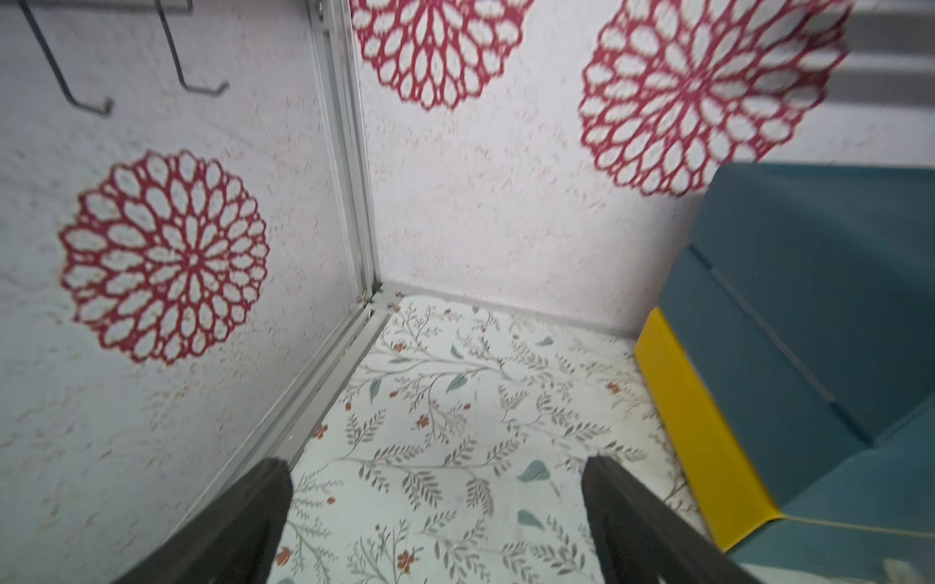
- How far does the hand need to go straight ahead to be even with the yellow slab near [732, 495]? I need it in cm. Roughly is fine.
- about 9 cm
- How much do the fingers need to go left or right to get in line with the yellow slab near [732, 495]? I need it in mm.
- right: 213 mm
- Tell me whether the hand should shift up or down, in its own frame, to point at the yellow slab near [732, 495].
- down
